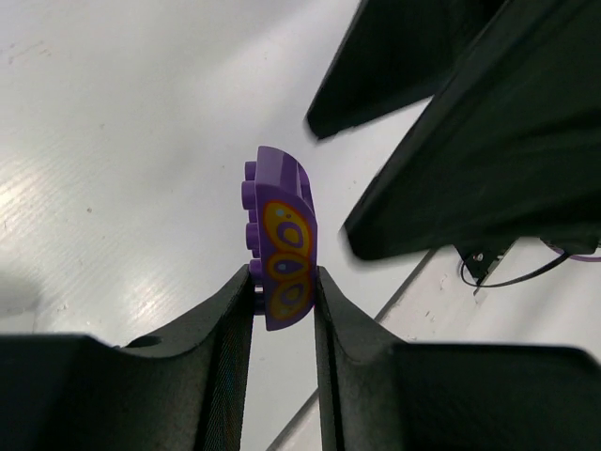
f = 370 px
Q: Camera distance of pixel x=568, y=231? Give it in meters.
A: That's 0.078 meters.
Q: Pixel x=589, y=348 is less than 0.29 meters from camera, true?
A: No.
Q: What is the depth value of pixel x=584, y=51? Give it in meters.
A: Approximately 0.061 meters.
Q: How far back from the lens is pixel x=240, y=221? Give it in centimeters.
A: It's 33.3 centimeters away.
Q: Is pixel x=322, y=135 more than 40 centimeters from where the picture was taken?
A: No.
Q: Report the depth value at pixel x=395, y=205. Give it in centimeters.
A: I'd say 7.8 centimeters.
